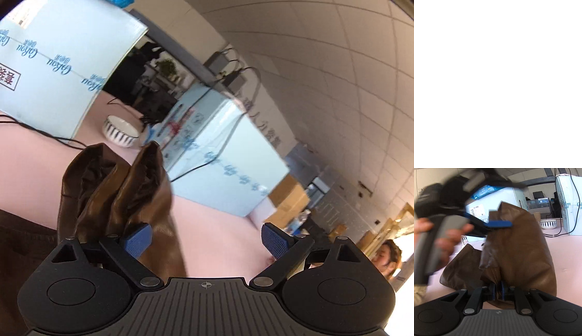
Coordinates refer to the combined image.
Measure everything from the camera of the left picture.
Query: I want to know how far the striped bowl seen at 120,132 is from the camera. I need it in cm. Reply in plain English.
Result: The range from the camera to the striped bowl seen at 120,132 is 45.1 centimetres.
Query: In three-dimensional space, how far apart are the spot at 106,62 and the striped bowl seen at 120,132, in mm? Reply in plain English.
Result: As the crow flies, the spot at 106,62 to the striped bowl seen at 120,132 is 218 millimetres.
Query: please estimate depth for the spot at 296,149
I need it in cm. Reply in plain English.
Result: The camera sees the spot at 296,149 at a depth of 562.8 centimetres.
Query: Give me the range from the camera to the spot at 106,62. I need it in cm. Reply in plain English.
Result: The camera sees the spot at 106,62 at a depth of 25.5 centimetres.
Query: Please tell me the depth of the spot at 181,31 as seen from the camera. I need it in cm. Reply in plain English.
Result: Seen from the camera, the spot at 181,31 lies at a depth of 307.2 centimetres.
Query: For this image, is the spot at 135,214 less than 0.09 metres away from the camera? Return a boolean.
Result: false
